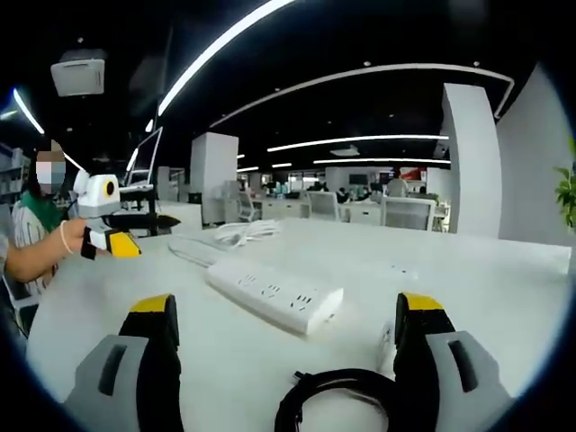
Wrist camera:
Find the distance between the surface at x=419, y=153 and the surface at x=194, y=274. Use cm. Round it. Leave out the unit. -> 552
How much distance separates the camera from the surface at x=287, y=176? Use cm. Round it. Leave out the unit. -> 534
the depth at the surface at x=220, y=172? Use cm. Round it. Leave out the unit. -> 450
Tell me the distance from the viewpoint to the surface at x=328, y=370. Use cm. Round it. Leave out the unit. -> 13
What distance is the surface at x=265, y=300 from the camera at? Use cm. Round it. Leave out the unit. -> 22
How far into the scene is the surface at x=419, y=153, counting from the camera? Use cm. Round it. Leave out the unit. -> 398
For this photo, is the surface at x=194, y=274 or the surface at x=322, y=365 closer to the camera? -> surface at x=322, y=365
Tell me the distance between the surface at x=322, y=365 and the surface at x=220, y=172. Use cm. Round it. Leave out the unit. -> 485
